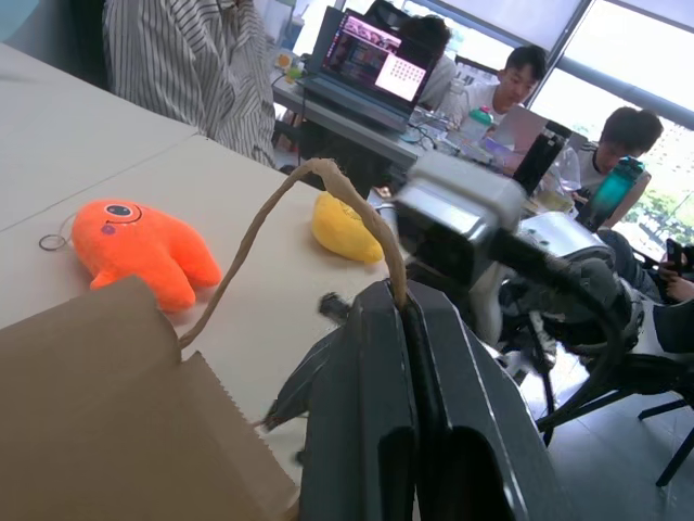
How far away from the viewer does the surface at 381,51 sit?
A) 129.6 cm
B) 61.7 cm
A
For this image, determine the depth of the surface at 234,76.
A) 103.6 cm
B) 195.7 cm
A
Compare the surface at 393,66 with the surface at 565,321: which one is closer to the camera?
A) the surface at 393,66
B) the surface at 565,321
B
From the camera's point of view, which is nearer: the surface at 429,263 or the surface at 436,383?
A) the surface at 429,263
B) the surface at 436,383
B
What's the distance to the surface at 240,22 from the camera position?
A) 95.9 cm
B) 208.6 cm
A
what's the real distance the surface at 234,76 to the surface at 429,263
A) 10.1 cm
B) 47.2 cm
C) 101.9 cm
D) 21.8 cm
C
